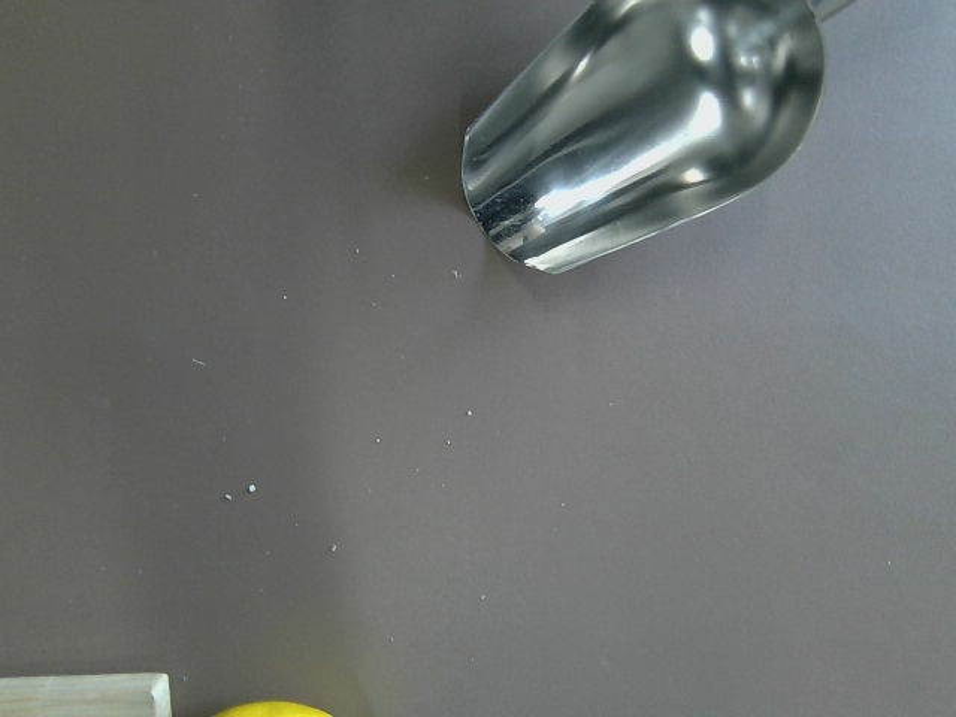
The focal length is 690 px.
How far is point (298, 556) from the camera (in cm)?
31.4
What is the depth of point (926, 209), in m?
0.322
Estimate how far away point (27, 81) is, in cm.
28.6
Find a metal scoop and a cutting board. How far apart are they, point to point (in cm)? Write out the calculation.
Metal scoop: pixel (657, 127), depth ≈ 28.0 cm
Cutting board: pixel (82, 695), depth ≈ 30.5 cm
Offset in the image plane ≈ 34.8 cm
Depth offset = 30.5 - 28.0 = 2.5 cm
Straight-line distance = sqrt(offset in the image plane^2 + depth offset^2) = sqrt(34.8^2 + 2.5^2) = 34.9 cm
